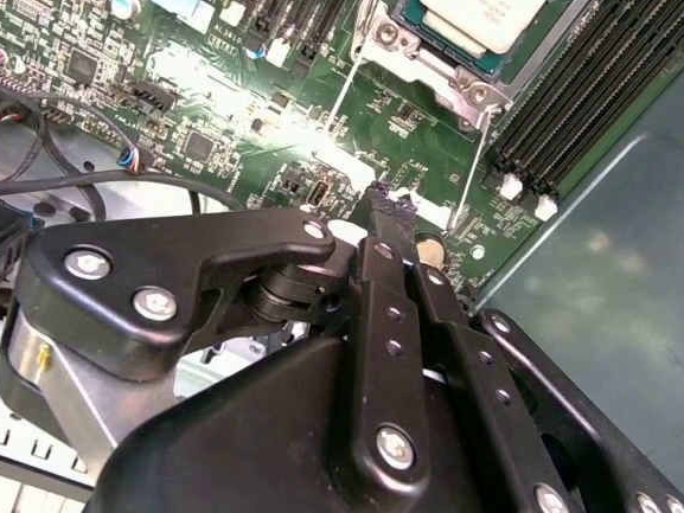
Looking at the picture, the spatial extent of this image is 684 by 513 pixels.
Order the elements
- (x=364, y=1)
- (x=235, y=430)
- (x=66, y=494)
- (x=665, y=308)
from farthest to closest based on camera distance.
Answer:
1. (x=66, y=494)
2. (x=364, y=1)
3. (x=665, y=308)
4. (x=235, y=430)

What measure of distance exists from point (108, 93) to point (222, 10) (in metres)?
0.065

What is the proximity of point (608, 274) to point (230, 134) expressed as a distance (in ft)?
0.564

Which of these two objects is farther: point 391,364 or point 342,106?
point 342,106

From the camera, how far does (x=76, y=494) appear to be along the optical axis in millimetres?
229

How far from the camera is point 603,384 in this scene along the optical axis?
0.164 metres

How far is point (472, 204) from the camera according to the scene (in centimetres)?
23.1

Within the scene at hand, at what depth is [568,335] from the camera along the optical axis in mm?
189

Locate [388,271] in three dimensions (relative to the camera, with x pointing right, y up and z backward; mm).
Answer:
(11, -4, -114)

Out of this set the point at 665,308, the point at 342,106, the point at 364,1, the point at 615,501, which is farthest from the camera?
the point at 342,106

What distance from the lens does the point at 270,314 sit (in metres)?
0.109

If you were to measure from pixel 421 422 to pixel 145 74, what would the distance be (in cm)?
19.6

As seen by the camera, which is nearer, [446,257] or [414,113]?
[414,113]

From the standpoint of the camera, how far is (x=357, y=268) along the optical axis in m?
0.111

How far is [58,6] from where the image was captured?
0.191m

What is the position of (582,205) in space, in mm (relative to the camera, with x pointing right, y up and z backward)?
(111, 24, -216)

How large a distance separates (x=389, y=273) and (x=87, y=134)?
180 millimetres

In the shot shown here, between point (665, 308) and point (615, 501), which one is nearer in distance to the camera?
point (615, 501)

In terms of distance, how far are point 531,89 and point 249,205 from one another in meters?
0.140

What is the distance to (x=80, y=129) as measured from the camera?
0.719 feet

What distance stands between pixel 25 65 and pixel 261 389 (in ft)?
0.696

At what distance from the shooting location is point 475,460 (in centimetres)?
7.6

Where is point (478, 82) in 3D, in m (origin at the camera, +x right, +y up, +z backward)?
(0.057, 0.073, -0.195)
